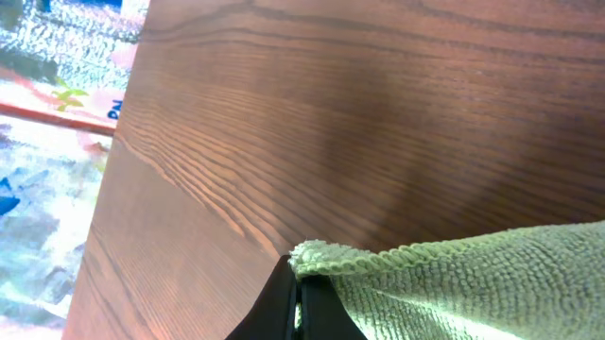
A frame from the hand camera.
[request] Estimate the distance from the camera to pixel (64, 277). Tell me briefly.
[reply] The range from the camera to pixel (64, 277) is 96.6cm.
[request] which one closer to camera, pixel (265, 200) or pixel (538, 258)? Use a full sentence.
[reply] Pixel (265, 200) and pixel (538, 258) differ in depth, and the closer of them is pixel (538, 258).
[request] Tell me how far it is between pixel (261, 226) and pixel (538, 258). Tell me briefly.
[reply] Going straight from pixel (261, 226) to pixel (538, 258) covers 22.0cm.
[request] How far away does pixel (261, 226) sit from the point where this was shot? Tell me briefly.
[reply] Pixel (261, 226) sits 29.4cm from the camera.
[request] Does the camera see pixel (541, 17) from a shorter distance than pixel (293, 49)? Return a boolean.
[reply] true
[request] how far is it pixel (293, 49) to pixel (64, 277)
Tell me briefly.
[reply] The real-world distance between pixel (293, 49) and pixel (64, 277) is approximately 109.7cm.
[request] Depth estimate for pixel (577, 289), please. Tell me briefly.
[reply] Looking through the camera, pixel (577, 289) is about 11.3cm away.
